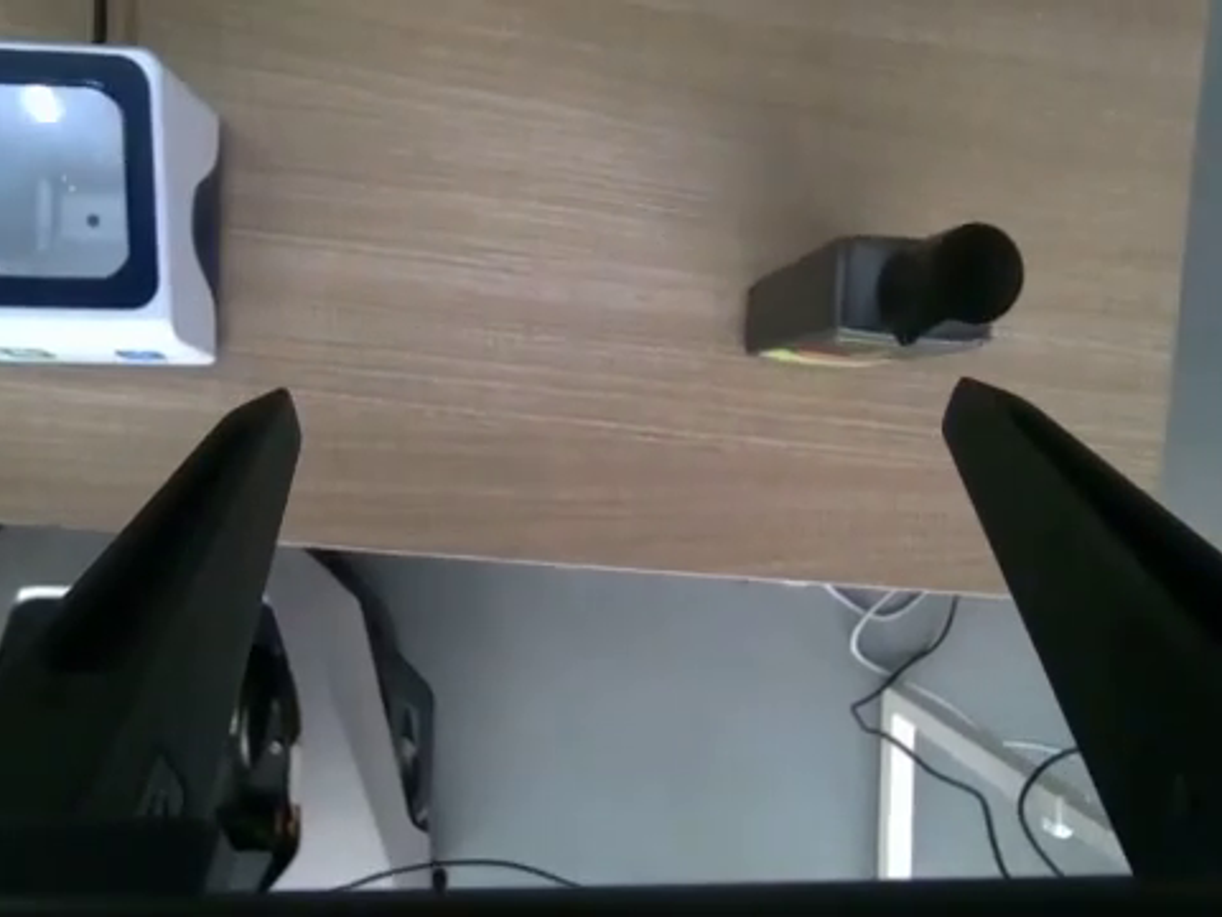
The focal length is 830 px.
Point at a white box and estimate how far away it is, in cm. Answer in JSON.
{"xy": [59, 138], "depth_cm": 28.8}
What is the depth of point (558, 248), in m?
0.36
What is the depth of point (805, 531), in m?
0.38
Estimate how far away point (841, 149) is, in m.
0.37
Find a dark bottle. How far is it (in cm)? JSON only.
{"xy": [887, 296], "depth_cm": 26.8}
